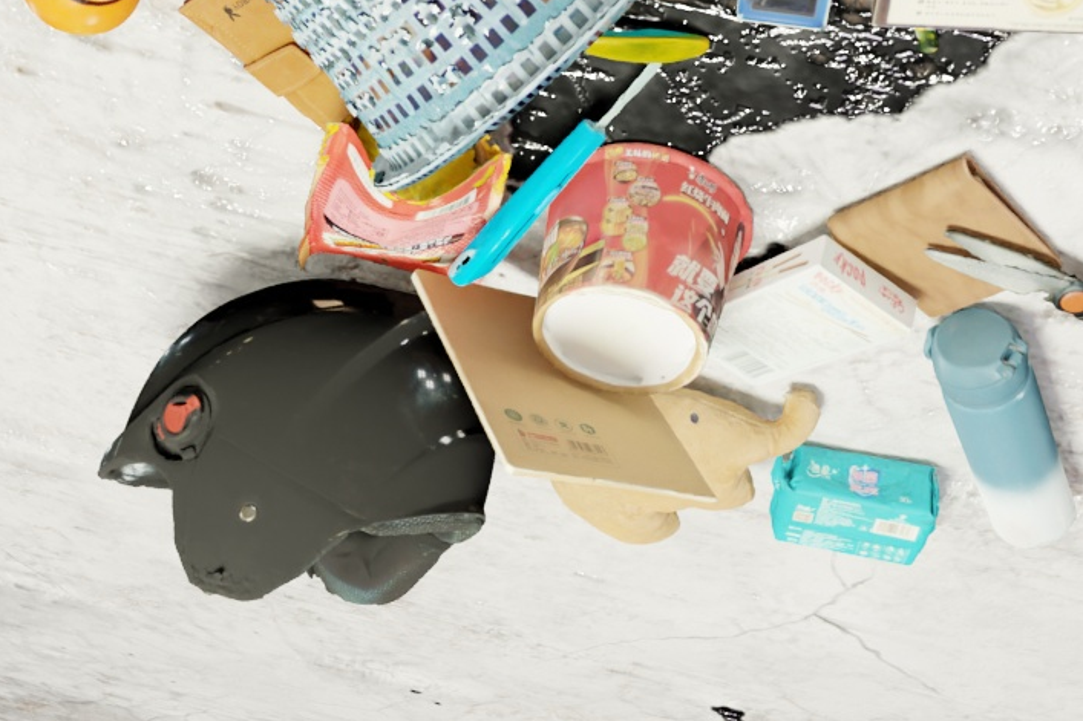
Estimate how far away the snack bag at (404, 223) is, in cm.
89.1
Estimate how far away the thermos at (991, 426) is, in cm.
98.0
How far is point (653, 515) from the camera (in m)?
1.024
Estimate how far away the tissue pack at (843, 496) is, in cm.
109.9
